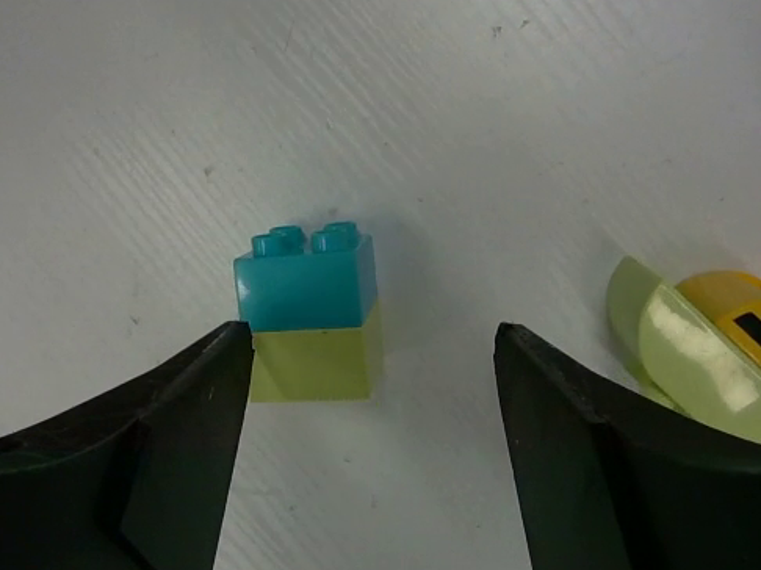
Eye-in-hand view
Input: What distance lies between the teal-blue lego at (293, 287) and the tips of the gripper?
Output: About 0.9 in.
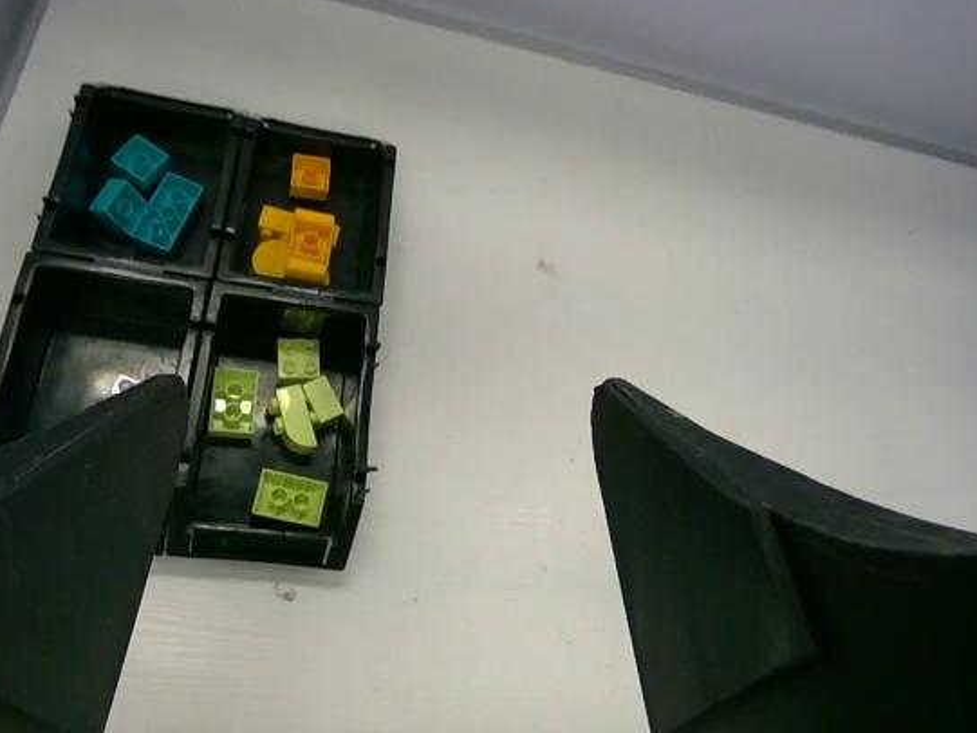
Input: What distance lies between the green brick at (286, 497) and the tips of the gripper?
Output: About 14.6 in.
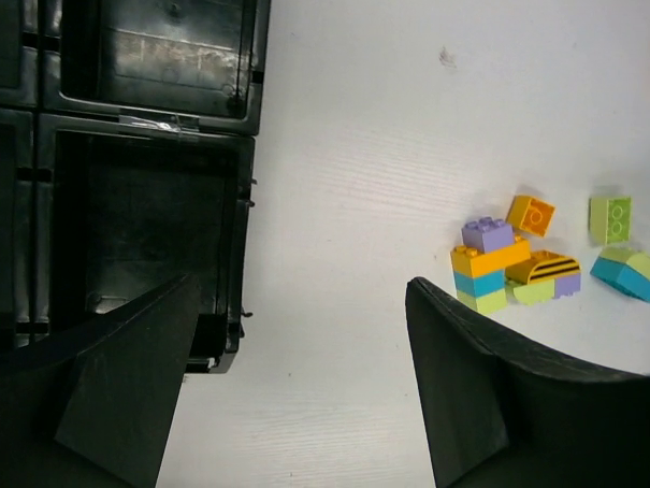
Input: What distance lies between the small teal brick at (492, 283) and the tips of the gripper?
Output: About 11.2 in.
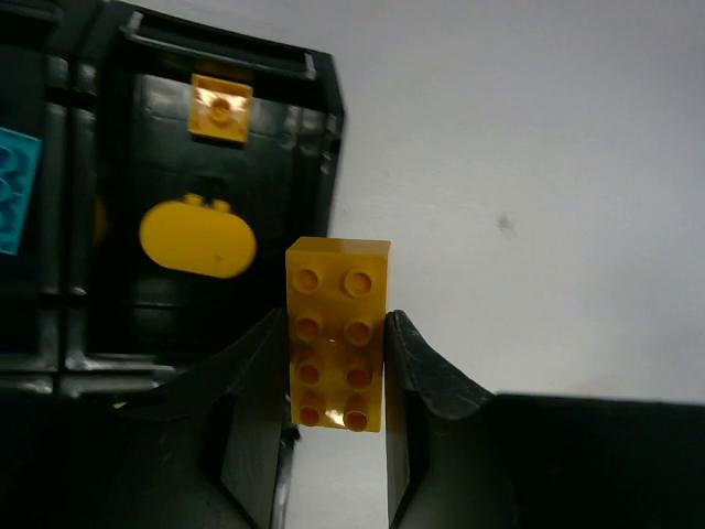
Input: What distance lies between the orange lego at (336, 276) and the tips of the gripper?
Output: About 1.0 in.
